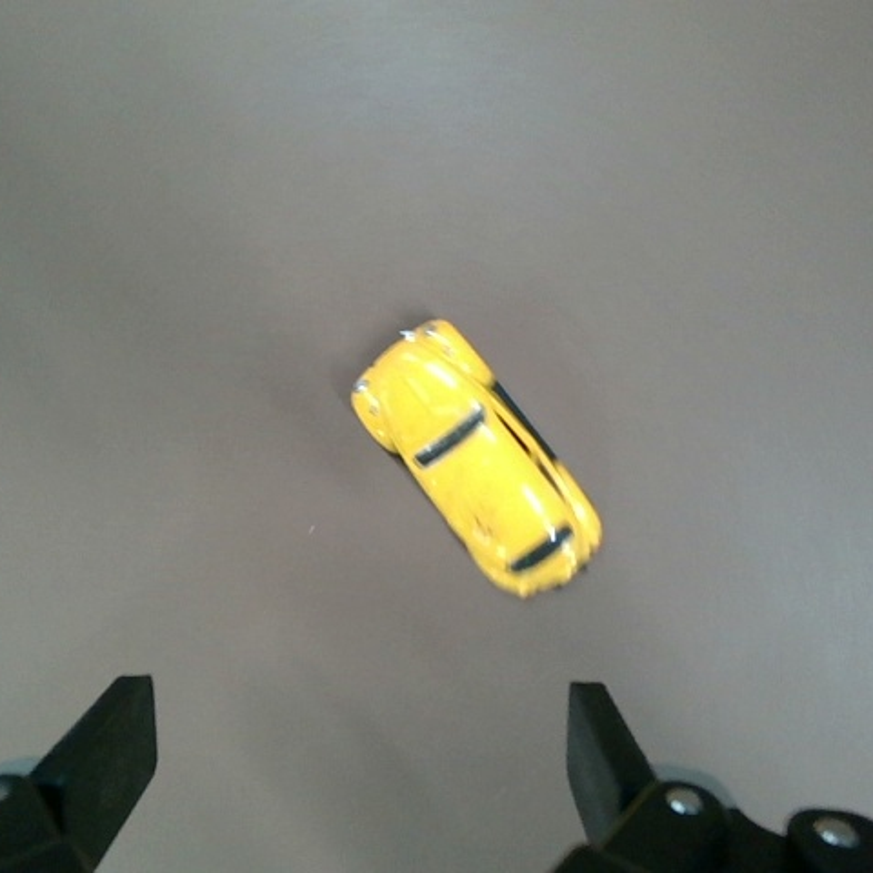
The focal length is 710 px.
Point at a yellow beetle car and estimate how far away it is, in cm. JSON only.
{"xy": [435, 408], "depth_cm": 24.1}
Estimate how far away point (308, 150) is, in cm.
25.7
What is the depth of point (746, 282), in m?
0.25
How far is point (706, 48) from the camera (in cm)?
23.9
